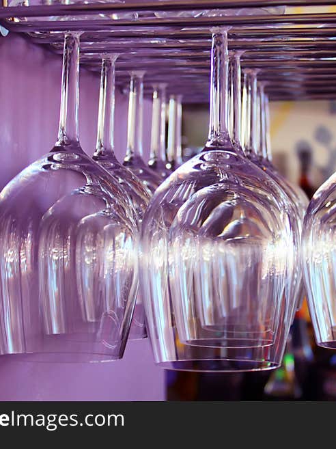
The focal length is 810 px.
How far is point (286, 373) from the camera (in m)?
1.902
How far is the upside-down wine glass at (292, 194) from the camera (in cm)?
69.0
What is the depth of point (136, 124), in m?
0.689
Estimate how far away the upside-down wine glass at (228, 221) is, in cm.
46.7
